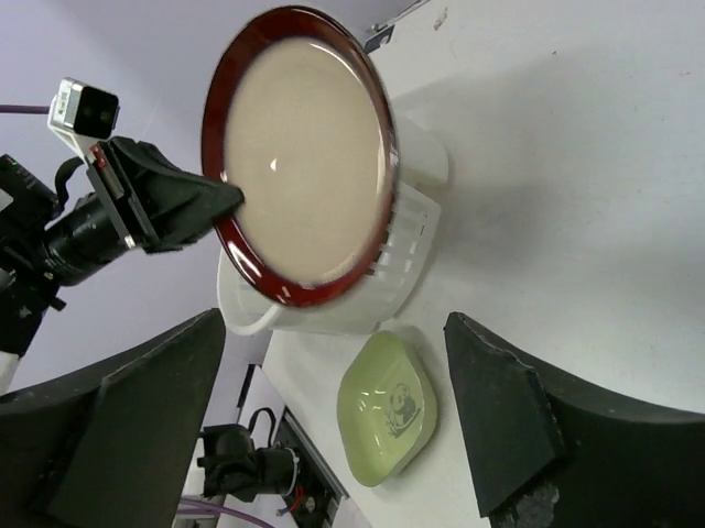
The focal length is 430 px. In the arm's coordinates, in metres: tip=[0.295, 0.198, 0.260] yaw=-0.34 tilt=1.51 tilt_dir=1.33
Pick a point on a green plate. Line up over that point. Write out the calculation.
Green plate: pixel (388, 411)
Going straight down, the gripper lands at: (678, 414)
Gap right in the image ≈ -0.287 m
Gap up in the image ≈ 0.062 m
Image right, in the arm's axes = (cos(yaw), sin(yaw)) = (cos(-0.34), sin(-0.34)) = (0.943, -0.333)
Image up, in the arm's axes = (-sin(yaw), cos(yaw)) = (0.333, 0.943)
Move = gap right * image right + gap up * image up = -0.287 * (0.943, -0.333) + 0.062 * (0.333, 0.943) = (-0.250, 0.154) m
Goal = tip + move = (0.295, 0.198) + (-0.250, 0.154) = (0.045, 0.352) m
Length of the move = sqrt((-0.250)^2 + 0.154^2) = 0.294 m
Lined up to begin with (within 0.02 m)? 0.294 >= 0.02, so no
